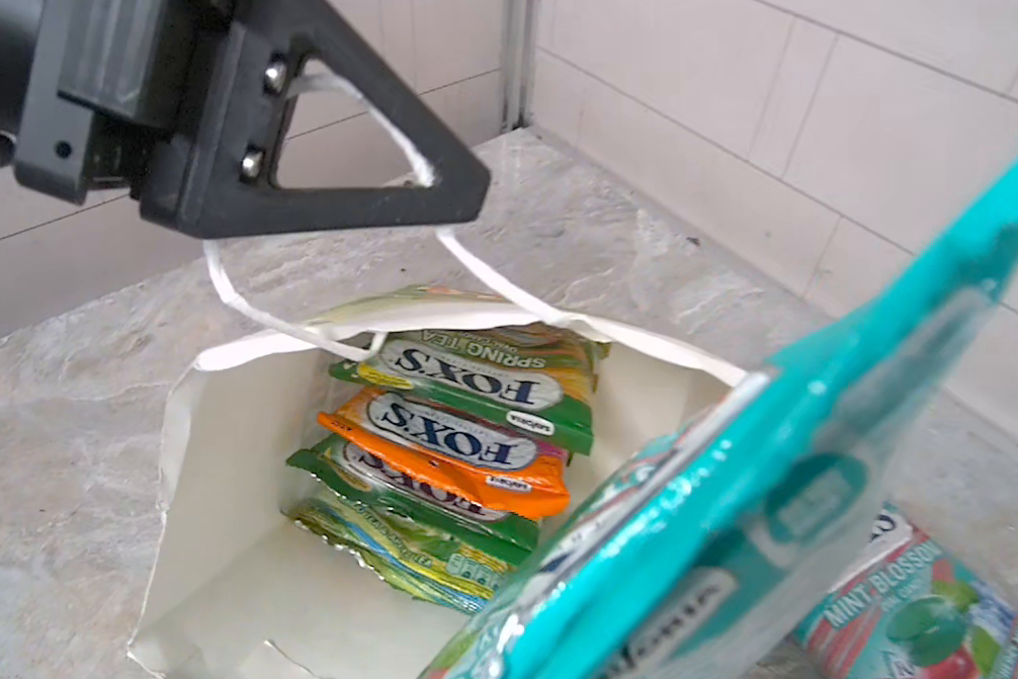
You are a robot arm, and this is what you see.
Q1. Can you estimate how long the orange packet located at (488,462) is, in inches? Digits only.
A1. 5.0

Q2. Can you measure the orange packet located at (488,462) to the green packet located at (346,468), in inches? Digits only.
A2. 2.8

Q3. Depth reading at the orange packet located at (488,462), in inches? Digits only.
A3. 13.3

